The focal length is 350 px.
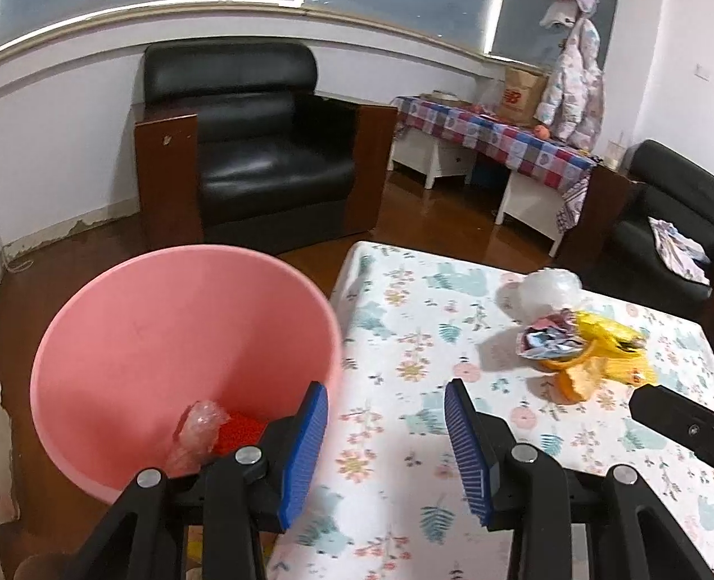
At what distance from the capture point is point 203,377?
0.336 metres

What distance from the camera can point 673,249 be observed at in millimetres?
975

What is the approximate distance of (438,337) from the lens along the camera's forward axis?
11.13 inches

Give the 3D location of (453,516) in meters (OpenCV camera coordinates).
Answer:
(0.053, 0.129, 0.162)

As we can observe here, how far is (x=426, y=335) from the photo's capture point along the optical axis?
0.284 m

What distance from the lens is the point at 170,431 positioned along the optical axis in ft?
1.042

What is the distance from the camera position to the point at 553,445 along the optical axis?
0.203 metres

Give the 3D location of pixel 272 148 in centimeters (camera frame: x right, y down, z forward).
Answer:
(-31.6, -52.0, 117.6)

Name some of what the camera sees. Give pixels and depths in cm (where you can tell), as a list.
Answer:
- pink bucket (127, 338): 26.5 cm
- crumpled clear wrapper (197, 427)
- flower-printed tablecloth (391, 568): 13.5 cm

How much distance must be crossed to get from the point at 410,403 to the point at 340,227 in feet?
3.764

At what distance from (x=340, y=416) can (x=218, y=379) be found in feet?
0.656

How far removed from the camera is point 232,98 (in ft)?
3.985

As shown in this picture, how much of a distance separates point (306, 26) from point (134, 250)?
130.9cm

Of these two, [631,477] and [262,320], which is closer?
[631,477]

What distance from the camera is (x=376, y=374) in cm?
24.0

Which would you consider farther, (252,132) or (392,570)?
(252,132)

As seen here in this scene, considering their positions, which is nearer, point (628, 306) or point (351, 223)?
point (628, 306)

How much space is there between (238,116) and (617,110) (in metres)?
1.990
